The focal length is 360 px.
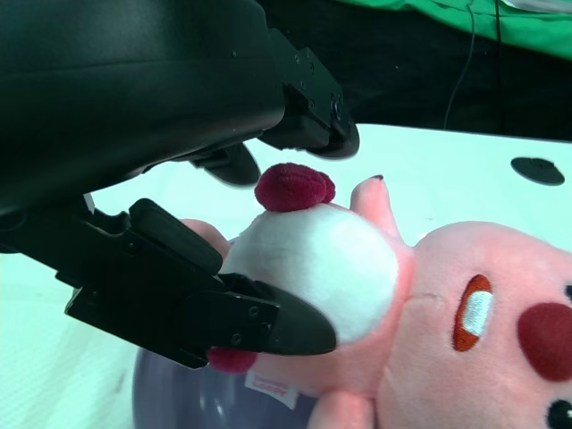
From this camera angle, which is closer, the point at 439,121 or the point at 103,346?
the point at 103,346

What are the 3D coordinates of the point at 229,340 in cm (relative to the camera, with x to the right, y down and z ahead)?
(-1.6, 3.2, 9.0)

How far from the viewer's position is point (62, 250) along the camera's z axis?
7.2 centimetres

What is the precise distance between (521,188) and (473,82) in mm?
366

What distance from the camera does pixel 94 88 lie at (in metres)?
0.056

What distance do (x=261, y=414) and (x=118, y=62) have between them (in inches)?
7.62

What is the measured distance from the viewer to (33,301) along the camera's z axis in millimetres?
235

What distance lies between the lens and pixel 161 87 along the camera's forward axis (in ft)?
0.203

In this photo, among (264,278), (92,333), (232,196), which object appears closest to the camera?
(264,278)

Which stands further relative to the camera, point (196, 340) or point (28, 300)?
point (28, 300)

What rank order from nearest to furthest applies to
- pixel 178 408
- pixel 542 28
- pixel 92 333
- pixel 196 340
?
pixel 196 340 → pixel 178 408 → pixel 92 333 → pixel 542 28

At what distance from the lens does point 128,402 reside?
0.196 meters

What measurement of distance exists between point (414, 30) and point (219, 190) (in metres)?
0.510

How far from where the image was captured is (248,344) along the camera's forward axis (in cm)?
9.1

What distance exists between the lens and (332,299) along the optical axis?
108 millimetres

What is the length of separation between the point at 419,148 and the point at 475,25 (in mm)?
353

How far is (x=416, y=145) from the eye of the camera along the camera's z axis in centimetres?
44.2

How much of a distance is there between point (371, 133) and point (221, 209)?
0.234m

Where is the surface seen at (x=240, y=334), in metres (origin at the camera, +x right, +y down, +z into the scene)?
(-0.013, 0.031, 0.091)

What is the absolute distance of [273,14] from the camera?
635mm

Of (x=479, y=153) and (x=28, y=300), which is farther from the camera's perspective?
(x=479, y=153)

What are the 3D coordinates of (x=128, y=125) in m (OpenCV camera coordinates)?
(-0.028, -0.015, 0.060)

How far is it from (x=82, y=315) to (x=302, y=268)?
59 mm
